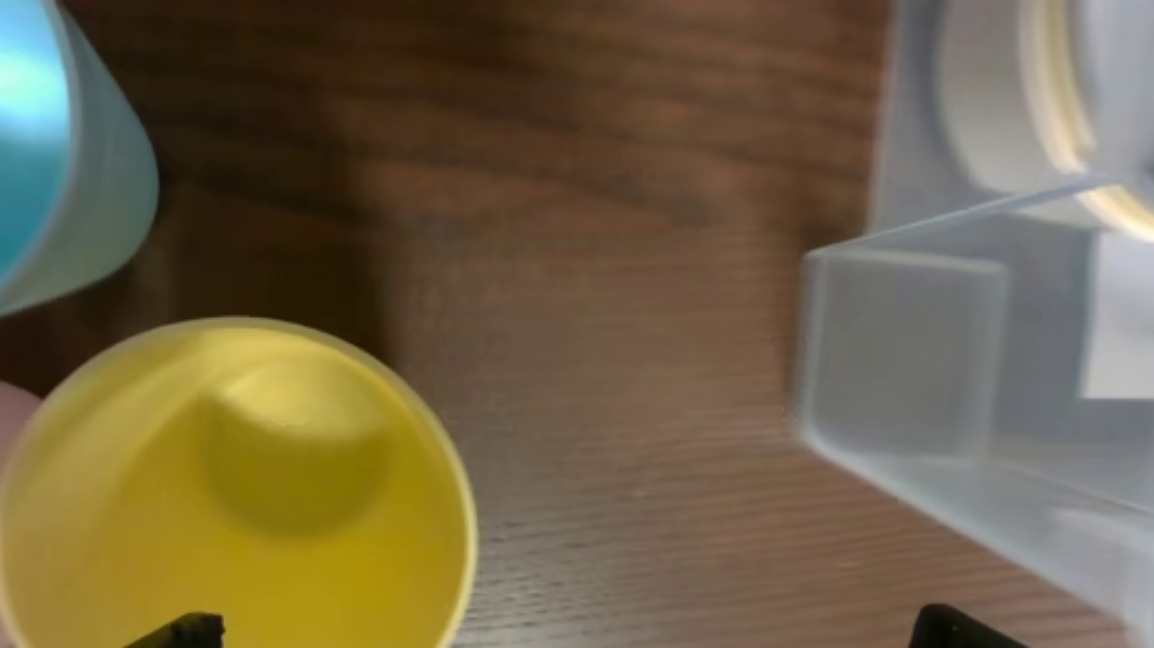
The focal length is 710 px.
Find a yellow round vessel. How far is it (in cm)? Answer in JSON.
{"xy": [233, 484], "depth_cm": 19.3}
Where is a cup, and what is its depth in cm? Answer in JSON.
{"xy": [1, 154], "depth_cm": 17.2}
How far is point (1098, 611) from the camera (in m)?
0.284
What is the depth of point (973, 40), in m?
0.230
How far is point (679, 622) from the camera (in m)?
0.236
